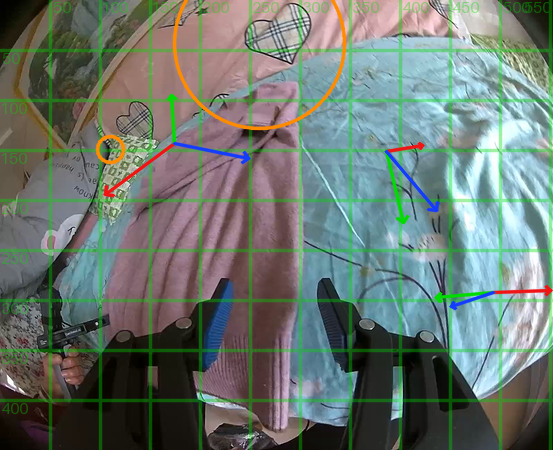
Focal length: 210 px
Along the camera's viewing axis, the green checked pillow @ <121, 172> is 599 millimeters out.
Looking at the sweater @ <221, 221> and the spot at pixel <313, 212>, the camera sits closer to the spot at pixel <313, 212>.
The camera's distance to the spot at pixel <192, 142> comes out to 439 millimeters.
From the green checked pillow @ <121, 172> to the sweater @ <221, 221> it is 642 millimeters.
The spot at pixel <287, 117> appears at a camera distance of 313 millimeters.
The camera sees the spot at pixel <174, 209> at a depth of 324 millimeters.
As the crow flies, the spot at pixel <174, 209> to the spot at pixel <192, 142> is 208 millimeters.
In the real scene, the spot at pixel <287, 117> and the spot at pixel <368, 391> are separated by 356 millimeters, point to point.
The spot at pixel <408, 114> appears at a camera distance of 198 millimeters.
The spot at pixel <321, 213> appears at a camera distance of 183 millimeters.
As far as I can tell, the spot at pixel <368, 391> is 45 millimeters from the camera.
